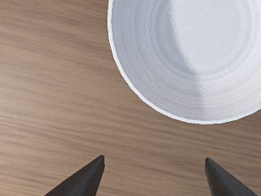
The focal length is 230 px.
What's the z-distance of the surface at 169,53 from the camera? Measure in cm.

22.6

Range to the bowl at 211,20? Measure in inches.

8.5

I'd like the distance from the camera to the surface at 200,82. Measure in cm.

22.7

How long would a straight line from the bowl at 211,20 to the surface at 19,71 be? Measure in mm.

200

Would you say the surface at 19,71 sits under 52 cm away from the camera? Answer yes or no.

Yes

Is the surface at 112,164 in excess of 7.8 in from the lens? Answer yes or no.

Yes

